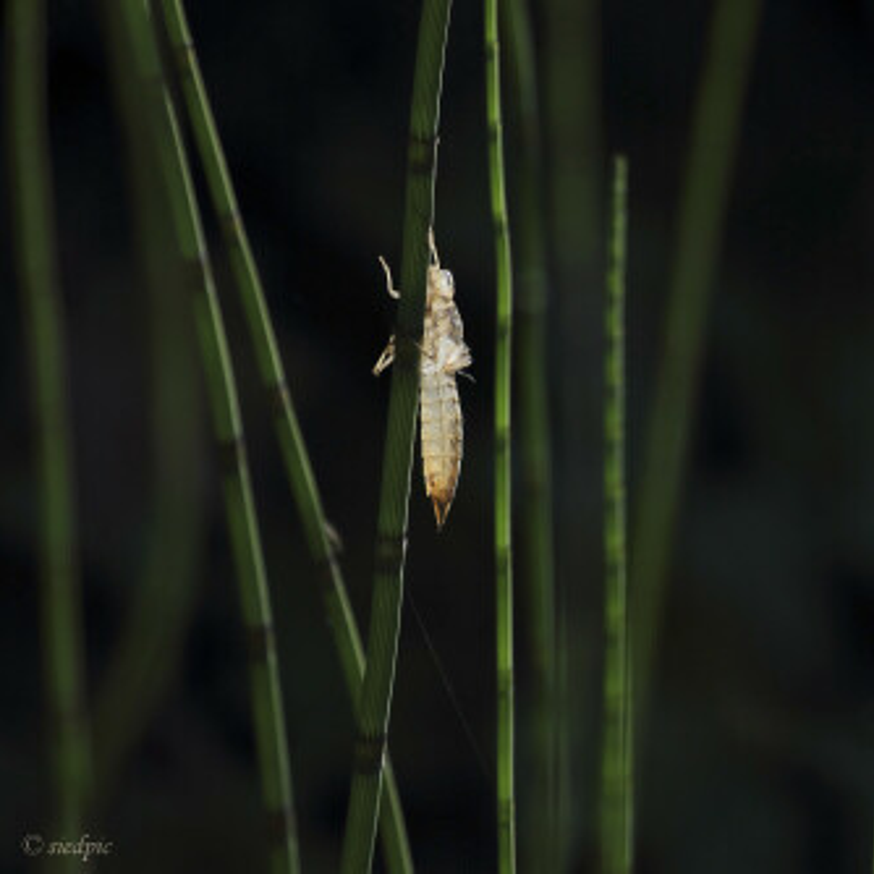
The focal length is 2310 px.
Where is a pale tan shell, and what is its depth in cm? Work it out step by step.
Pixel: (440, 393)
Edge pixels: (440, 270), (440, 524)
Size in pixels = 524 - 270 = 254 px
Real size ≈ 3.9 cm
Distance = focal length · real size / size in pixels = 2310 · 3.9 / 254 = 35.5 cm
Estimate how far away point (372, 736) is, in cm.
29.1
